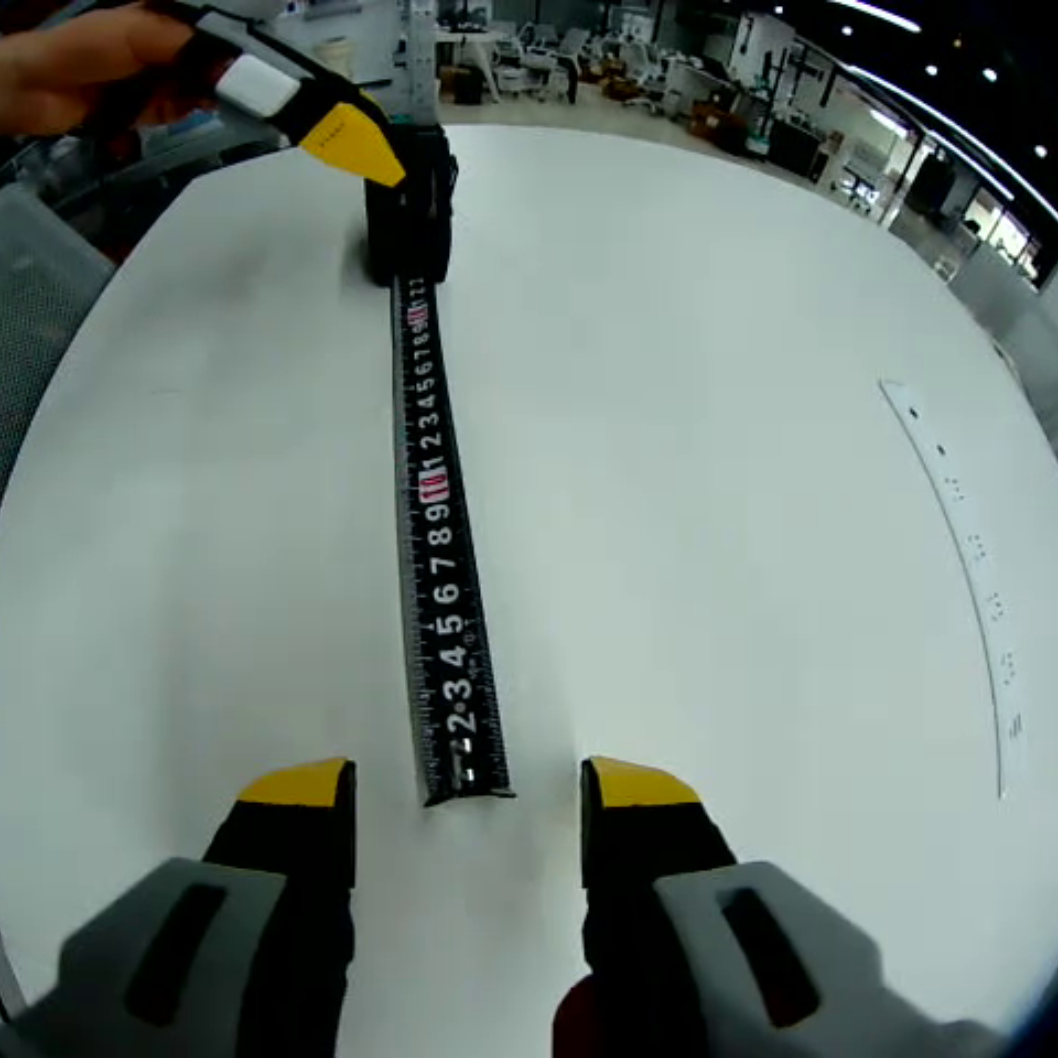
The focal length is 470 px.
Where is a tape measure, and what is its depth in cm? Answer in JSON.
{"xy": [444, 607], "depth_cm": 14.3}
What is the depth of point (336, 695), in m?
0.140
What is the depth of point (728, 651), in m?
0.149
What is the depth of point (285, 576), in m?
0.156
